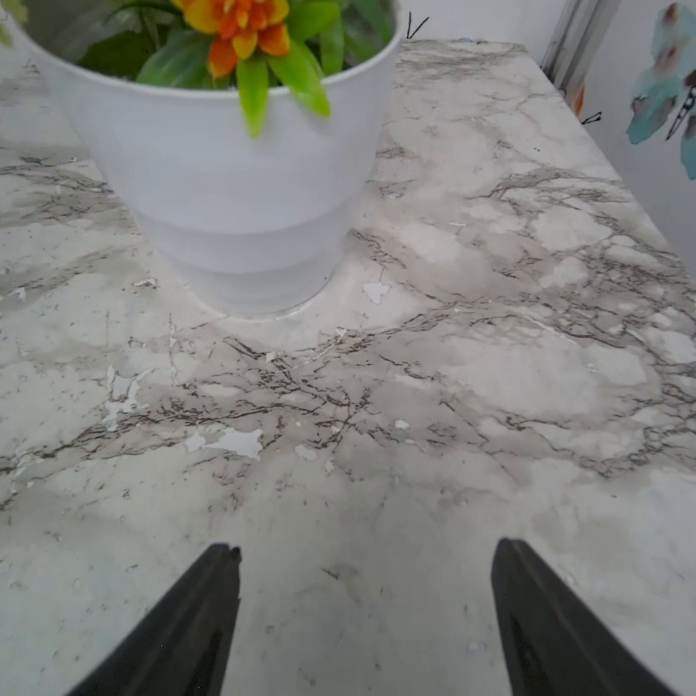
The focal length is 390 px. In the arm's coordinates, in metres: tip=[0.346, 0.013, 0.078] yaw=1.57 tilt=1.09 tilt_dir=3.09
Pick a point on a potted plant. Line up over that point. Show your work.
Potted plant: pixel (224, 102)
Where the gripper would land: (341, 594)
Gap right in the image ≈ -0.044 m
Gap up in the image ≈ 0.098 m
Image right, in the arm's axes = (cos(yaw), sin(yaw)) = (cos(1.57), sin(1.57)) = (0.001, 1.000)
Image up, in the arm's axes = (-sin(yaw), cos(yaw)) = (-1.000, 0.001)
Move = gap right * image right + gap up * image up = -0.044 * (0.001, 1.000) + 0.098 * (-1.000, 0.001) = (-0.098, -0.044) m
Goal = tip + move = (0.346, 0.013) + (-0.098, -0.044) = (0.248, -0.031) m
Distance to move = sqrt((-0.098)^2 + (-0.044)^2) = 0.107 m
Lined up to begin with (within 0.02 m)? 0.107 >= 0.02, so no
